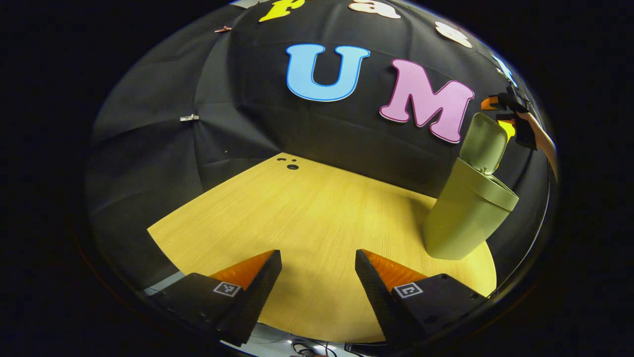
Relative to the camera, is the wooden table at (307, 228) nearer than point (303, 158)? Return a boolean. True
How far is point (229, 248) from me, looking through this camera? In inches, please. The depth is 11.4in.
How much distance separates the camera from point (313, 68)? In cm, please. Maybe 46.2cm.
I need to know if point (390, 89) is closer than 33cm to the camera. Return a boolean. False
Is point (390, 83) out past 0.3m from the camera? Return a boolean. True
